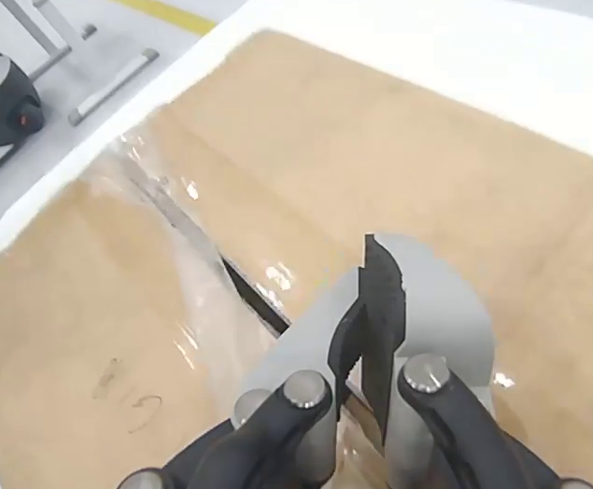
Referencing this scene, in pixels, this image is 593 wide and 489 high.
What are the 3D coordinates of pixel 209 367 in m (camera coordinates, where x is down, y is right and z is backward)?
(0.045, -0.032, -0.164)

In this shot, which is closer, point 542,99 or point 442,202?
point 442,202

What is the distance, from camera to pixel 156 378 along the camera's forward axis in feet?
0.567

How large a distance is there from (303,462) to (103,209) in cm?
19.8

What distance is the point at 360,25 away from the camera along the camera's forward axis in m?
0.546

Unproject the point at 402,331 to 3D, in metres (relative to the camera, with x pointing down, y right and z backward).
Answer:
(0.020, 0.022, -0.098)

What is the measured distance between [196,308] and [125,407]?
0.044 meters

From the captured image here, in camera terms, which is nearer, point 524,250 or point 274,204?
point 524,250

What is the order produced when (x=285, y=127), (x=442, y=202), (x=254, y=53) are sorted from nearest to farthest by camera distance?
(x=442, y=202)
(x=285, y=127)
(x=254, y=53)

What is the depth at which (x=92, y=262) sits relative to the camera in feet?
0.740

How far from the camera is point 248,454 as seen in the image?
2.89 inches

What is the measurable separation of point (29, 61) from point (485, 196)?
2927 mm

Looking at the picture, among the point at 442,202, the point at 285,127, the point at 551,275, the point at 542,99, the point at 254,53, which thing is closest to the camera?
the point at 551,275

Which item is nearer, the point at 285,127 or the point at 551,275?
the point at 551,275

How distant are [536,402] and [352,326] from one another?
5.6 cm

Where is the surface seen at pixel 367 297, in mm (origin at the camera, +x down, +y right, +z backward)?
(15, 17, -118)

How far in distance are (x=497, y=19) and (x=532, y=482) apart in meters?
0.509

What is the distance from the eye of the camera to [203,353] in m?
0.168

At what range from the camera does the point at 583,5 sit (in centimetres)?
127.7

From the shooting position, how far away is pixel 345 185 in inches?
7.26

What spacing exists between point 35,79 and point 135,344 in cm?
271.0

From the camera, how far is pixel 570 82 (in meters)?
0.369

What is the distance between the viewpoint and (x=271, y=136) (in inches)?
8.74
